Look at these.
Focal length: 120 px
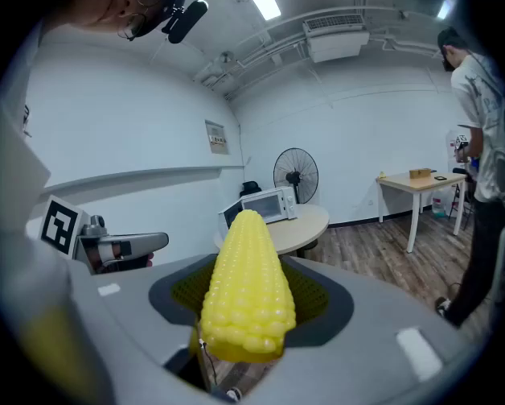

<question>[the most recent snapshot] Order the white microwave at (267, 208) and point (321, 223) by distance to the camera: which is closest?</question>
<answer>Point (321, 223)</answer>
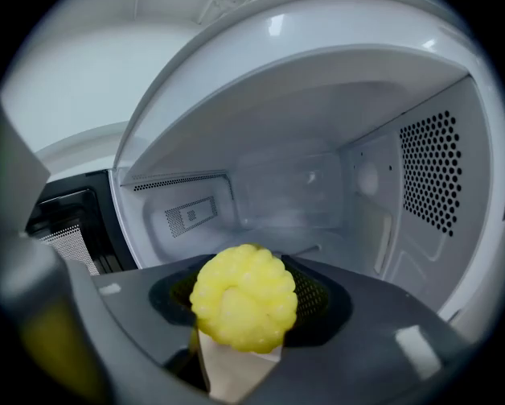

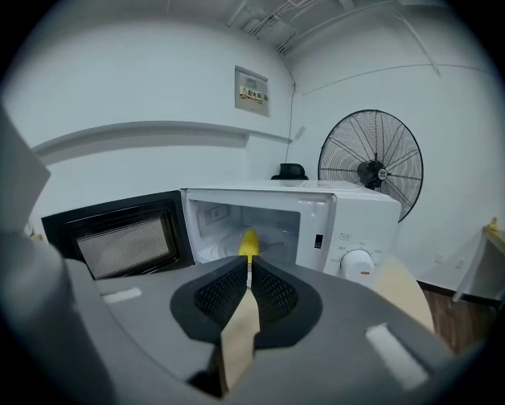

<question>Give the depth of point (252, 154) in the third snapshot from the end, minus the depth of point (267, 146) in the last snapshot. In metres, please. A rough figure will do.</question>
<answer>1.0 m</answer>
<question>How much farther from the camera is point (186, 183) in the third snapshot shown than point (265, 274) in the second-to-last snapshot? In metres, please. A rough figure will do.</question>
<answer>0.9 m</answer>
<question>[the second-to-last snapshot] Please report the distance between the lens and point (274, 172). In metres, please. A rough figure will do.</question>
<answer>0.3 m</answer>
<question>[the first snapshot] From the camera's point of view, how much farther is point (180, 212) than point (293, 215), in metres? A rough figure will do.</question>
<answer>0.3 m</answer>
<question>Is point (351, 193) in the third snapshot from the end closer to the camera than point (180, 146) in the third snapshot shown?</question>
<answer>No</answer>
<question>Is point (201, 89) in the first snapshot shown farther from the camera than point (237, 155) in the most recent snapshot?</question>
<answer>Yes</answer>
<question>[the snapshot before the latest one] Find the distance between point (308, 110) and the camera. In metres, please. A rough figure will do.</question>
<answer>0.1 m</answer>
